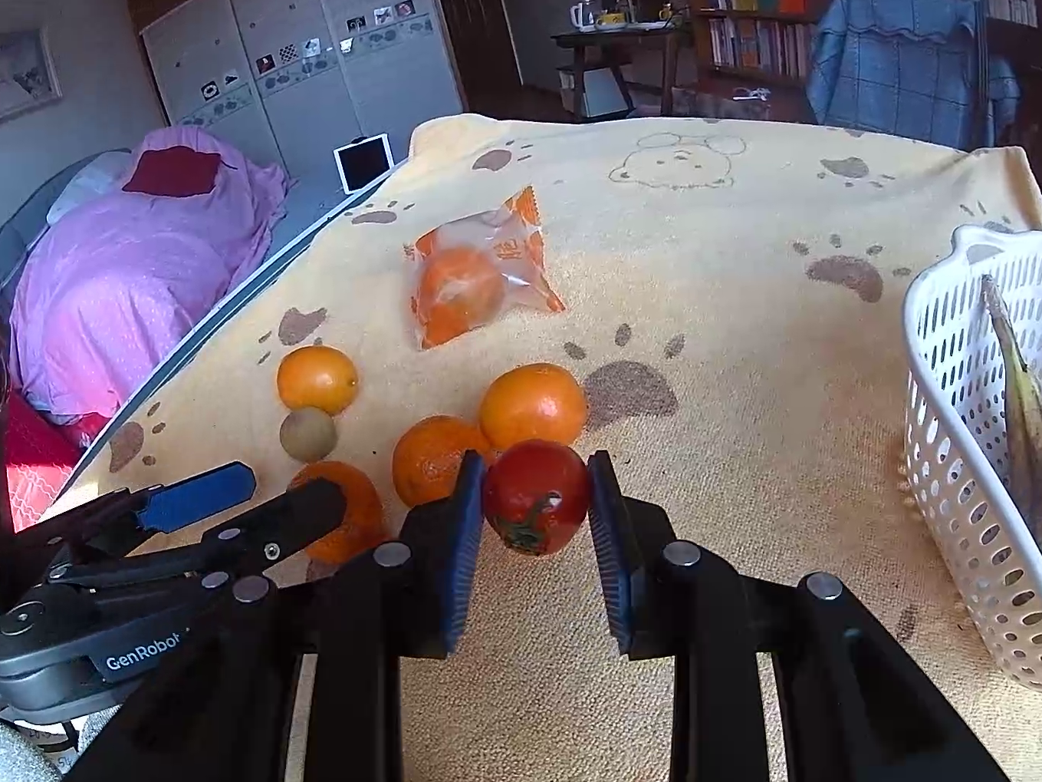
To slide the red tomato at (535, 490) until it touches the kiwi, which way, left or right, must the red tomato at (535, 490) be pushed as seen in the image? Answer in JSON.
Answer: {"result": "left"}
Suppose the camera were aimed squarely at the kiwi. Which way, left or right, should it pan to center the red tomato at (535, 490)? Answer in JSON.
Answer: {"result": "right"}
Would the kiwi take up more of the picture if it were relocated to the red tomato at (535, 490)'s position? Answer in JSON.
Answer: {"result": "yes"}
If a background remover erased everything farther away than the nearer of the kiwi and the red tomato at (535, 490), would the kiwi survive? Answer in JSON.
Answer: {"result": "no"}
